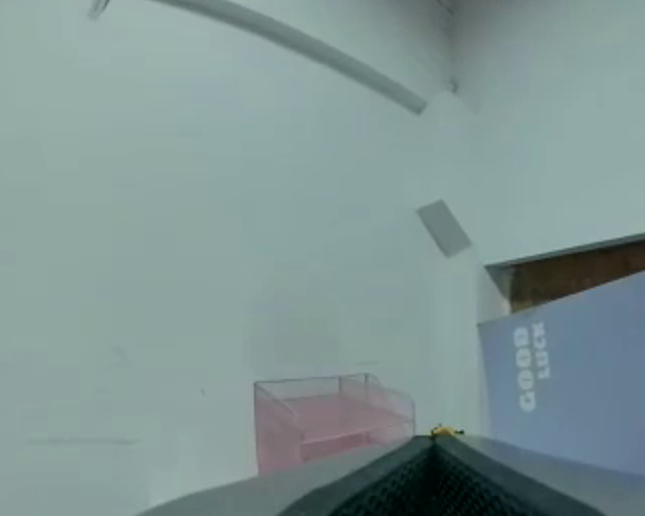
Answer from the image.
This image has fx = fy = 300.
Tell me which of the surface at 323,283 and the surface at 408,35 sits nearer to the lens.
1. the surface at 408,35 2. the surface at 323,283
2
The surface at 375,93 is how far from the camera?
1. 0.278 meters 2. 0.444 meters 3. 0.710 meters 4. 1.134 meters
4
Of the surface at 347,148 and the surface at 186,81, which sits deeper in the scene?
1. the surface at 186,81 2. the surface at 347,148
2
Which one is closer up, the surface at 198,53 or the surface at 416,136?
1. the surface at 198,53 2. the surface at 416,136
1
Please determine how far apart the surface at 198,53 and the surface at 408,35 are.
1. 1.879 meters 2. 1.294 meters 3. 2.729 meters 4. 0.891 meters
4
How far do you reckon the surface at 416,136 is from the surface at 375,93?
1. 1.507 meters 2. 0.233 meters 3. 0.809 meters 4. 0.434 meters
2
